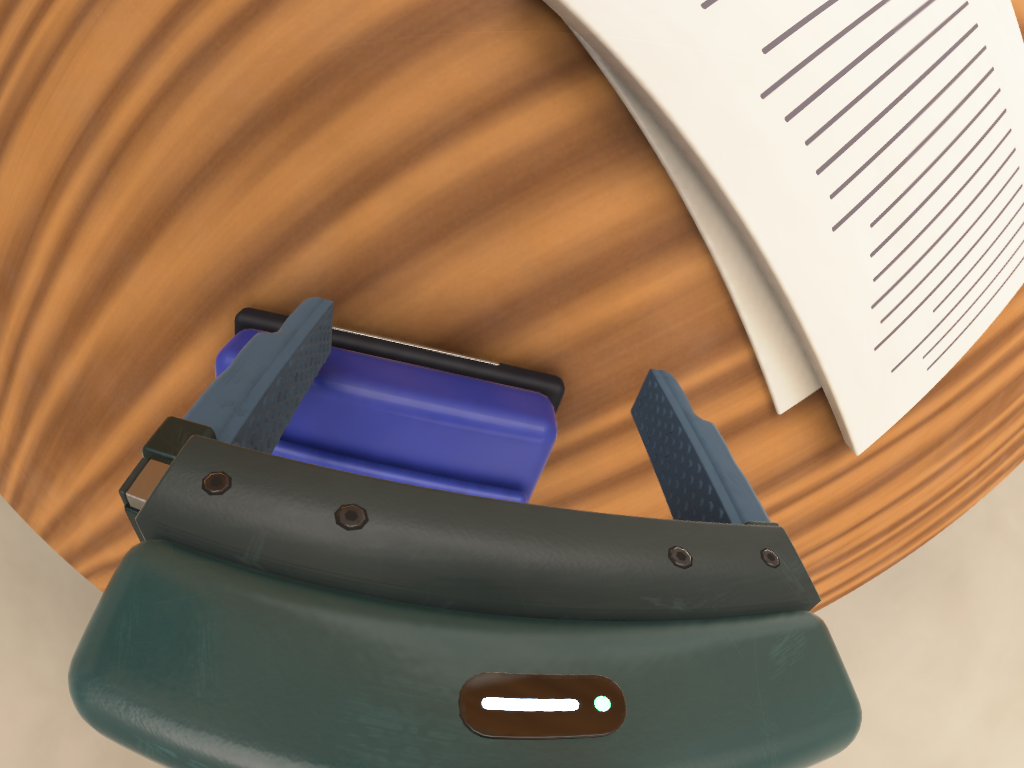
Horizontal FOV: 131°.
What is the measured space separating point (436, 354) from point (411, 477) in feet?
0.169

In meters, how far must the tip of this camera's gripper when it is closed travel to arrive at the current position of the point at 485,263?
0.044

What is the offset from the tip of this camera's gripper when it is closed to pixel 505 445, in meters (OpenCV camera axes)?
(0.004, 0.032, 0.015)

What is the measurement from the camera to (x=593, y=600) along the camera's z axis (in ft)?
0.180

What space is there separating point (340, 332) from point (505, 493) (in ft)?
0.310

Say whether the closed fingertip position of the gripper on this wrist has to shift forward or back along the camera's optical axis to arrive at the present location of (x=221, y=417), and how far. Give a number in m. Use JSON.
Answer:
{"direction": "back", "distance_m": 0.073}

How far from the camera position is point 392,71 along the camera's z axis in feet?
0.428

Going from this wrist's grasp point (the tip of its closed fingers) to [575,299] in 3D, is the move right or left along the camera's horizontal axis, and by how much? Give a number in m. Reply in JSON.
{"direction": "right", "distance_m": 0.033}

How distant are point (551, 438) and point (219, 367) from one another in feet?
0.429

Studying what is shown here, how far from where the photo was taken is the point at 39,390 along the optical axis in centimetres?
19.0

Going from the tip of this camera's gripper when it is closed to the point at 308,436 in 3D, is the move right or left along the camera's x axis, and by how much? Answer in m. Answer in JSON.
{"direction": "left", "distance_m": 0.073}

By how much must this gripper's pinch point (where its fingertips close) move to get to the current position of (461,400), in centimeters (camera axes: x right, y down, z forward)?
(-1.2, 1.5, 1.2)

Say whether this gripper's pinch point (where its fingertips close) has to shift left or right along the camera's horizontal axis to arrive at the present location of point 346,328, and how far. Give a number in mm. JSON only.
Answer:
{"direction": "left", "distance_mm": 63}

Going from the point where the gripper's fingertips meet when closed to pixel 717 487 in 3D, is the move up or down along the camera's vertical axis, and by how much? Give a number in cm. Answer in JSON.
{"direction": "down", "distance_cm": 3.5}

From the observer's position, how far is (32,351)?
175 millimetres

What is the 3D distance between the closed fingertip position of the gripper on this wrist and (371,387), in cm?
4.5

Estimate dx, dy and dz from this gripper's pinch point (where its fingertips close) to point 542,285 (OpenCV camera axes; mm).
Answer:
(19, -31, 26)

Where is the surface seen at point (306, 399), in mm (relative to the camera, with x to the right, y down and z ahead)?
(-75, 6, 153)

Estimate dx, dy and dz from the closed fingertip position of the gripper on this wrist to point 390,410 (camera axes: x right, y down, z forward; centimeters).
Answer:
(-3.7, 1.8, 0.5)

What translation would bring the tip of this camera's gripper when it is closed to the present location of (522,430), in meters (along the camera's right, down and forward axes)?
(0.011, 0.026, 0.013)
